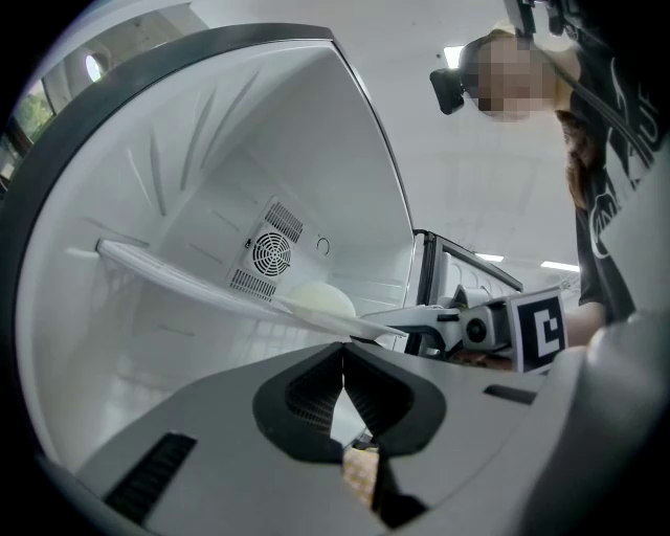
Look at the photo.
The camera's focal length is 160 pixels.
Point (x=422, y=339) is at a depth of 0.250 m.
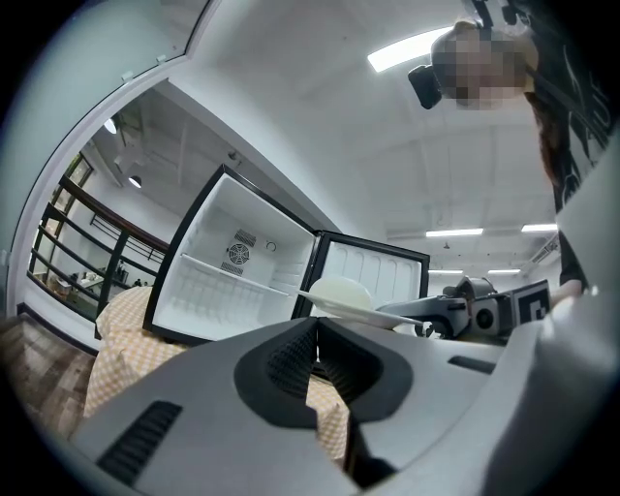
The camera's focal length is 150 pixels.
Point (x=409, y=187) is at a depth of 2.287 m.
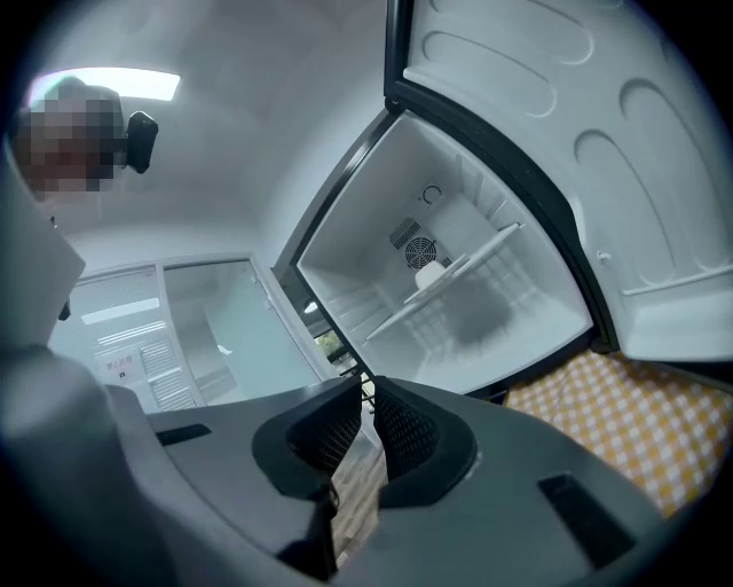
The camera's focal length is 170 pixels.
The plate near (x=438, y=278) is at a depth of 0.283 m.
